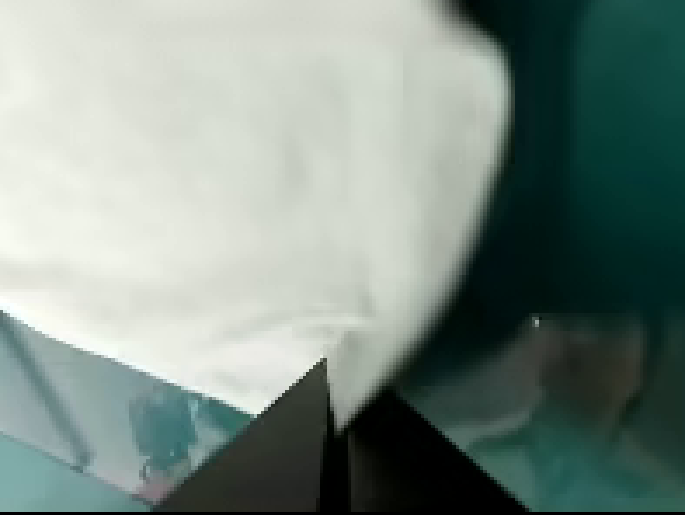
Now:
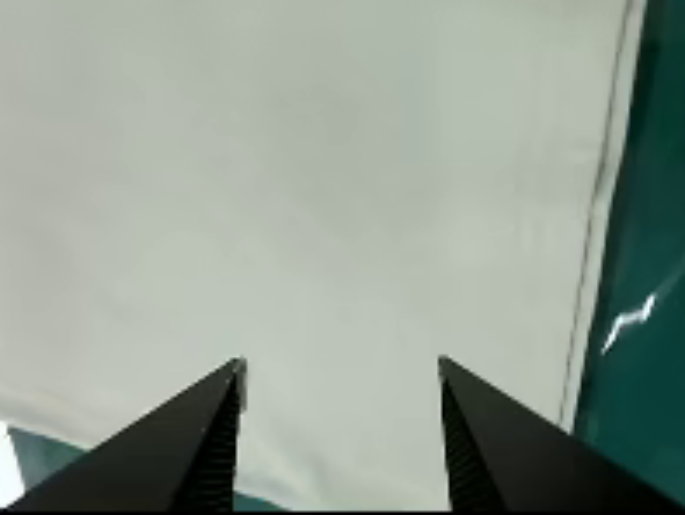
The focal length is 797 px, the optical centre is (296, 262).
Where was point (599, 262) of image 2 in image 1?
out of view
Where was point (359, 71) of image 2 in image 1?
out of view
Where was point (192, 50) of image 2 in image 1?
out of view
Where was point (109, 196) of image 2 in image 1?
out of view
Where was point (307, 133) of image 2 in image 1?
out of view
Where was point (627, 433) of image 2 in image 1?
out of view
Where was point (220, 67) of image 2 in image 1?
out of view
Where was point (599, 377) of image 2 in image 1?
out of view
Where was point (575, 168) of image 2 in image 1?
out of view
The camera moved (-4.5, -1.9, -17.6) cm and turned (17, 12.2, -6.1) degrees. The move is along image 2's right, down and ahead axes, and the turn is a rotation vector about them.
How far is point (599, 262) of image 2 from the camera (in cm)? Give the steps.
Same point in image 1: out of view, so can't triangulate
Estimated depth ≈ 27.8 cm
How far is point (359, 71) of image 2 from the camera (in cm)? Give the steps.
Same point in image 1: out of view, so can't triangulate
Estimated depth ≈ 28.5 cm
